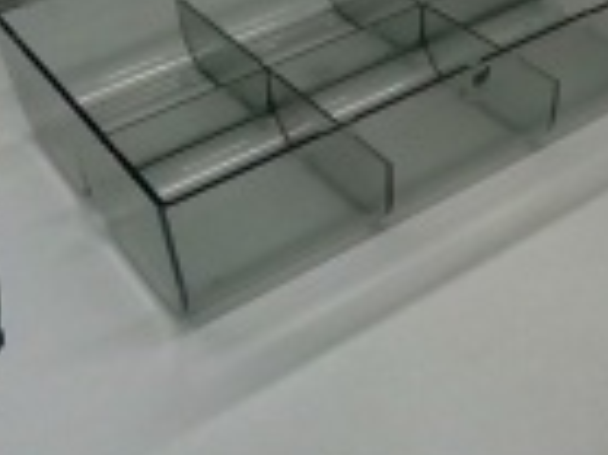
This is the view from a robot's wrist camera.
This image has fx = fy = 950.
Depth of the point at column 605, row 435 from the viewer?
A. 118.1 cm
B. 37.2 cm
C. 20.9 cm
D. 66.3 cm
C.

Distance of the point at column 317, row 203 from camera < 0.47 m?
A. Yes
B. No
A.

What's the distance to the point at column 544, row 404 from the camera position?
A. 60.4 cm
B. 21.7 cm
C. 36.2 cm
B.

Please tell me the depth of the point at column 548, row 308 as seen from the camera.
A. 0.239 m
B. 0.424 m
A.

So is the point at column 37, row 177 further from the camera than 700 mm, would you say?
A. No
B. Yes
A.

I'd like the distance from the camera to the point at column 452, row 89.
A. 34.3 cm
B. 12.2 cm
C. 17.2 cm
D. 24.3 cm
D.

